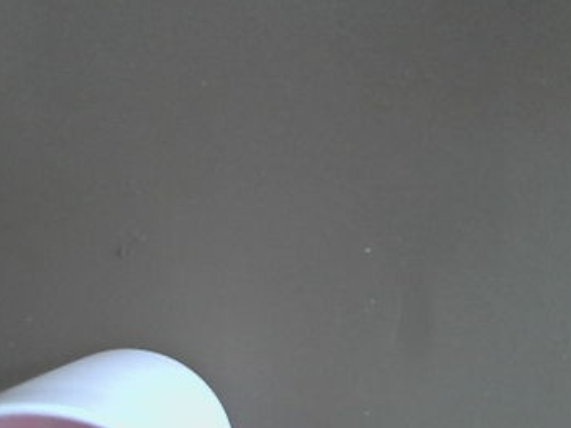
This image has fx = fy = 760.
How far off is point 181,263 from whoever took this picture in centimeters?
About 21.1 cm from the camera.
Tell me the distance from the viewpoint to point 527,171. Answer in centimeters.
Roughly 21.0 cm from the viewpoint.
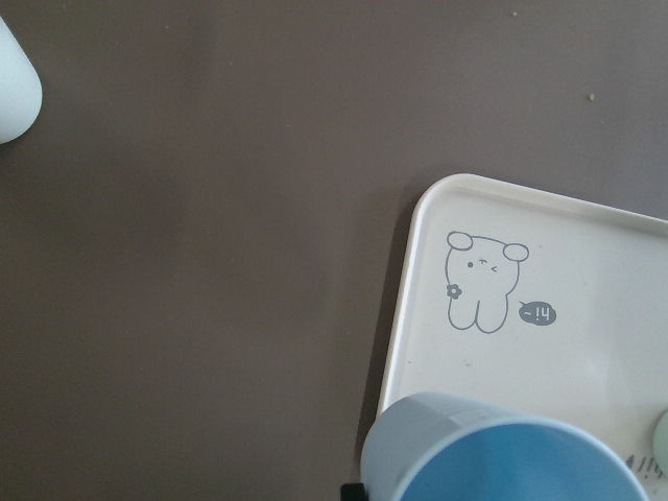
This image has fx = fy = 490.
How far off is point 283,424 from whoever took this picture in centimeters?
About 29.7 cm from the camera.
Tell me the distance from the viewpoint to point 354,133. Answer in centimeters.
Roughly 30.7 cm from the viewpoint.
